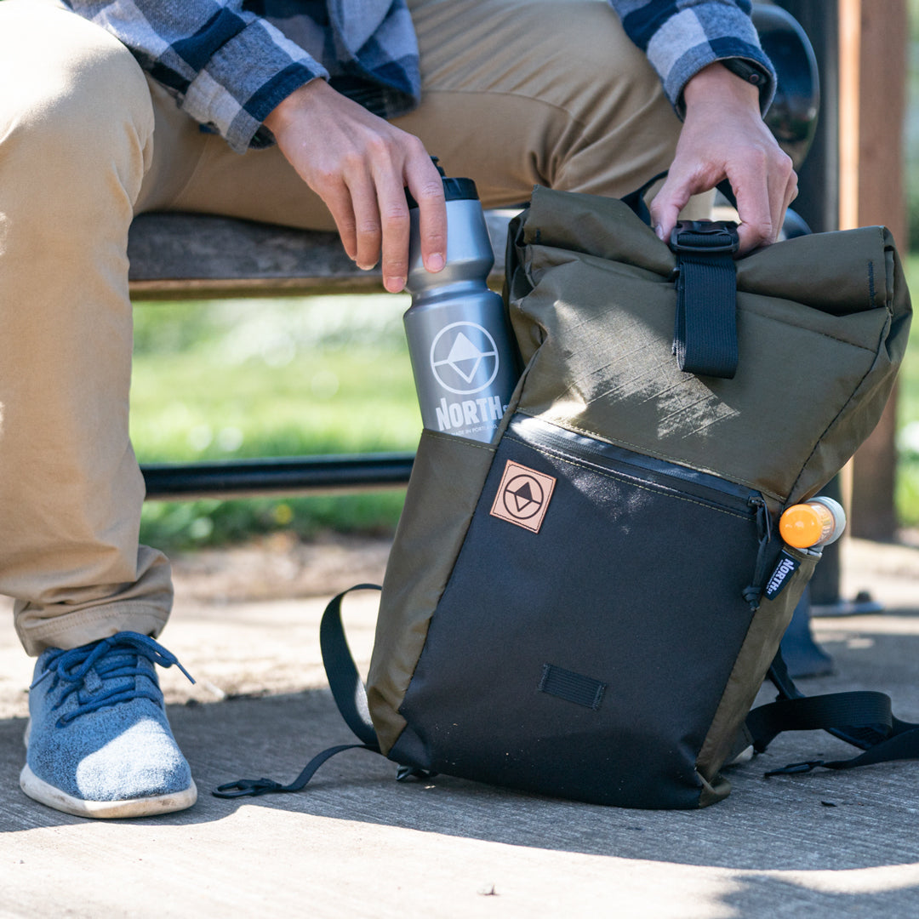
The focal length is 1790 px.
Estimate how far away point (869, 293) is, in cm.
125.6
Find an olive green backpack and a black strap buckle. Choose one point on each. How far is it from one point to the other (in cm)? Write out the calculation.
Olive green backpack: at (627, 514), depth ≈ 123.8 cm
Black strap buckle: at (704, 237), depth ≈ 128.7 cm
Gap across the image ≈ 20.7 cm
Depth gap = 128.7 - 123.8 = 4.9 cm
Distance = sqrt(gap across the image^2 + depth gap^2) = sqrt(20.7^2 + 4.9^2) = 21.3 cm
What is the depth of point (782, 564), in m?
1.231
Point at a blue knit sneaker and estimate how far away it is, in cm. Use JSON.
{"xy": [104, 732], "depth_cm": 130.0}
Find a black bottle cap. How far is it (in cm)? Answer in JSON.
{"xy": [450, 188], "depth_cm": 134.0}
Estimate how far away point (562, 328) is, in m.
1.263
